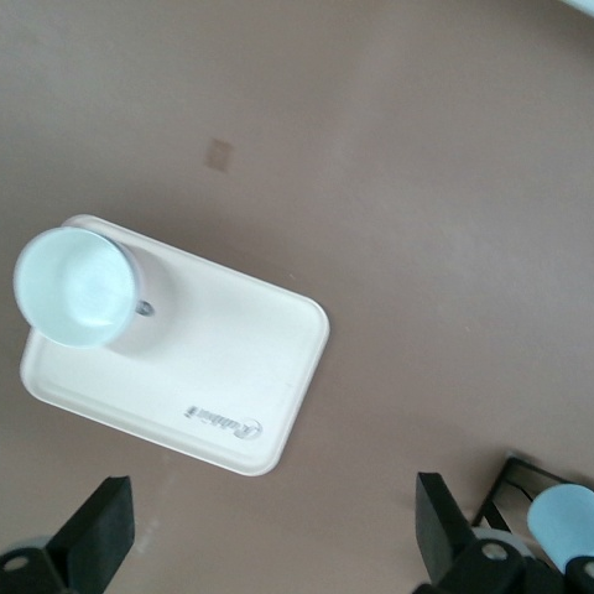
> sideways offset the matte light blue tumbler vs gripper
25.2 centimetres to the right
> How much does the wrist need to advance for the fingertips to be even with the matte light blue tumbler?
25.9 centimetres
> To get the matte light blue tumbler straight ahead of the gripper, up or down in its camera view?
Down
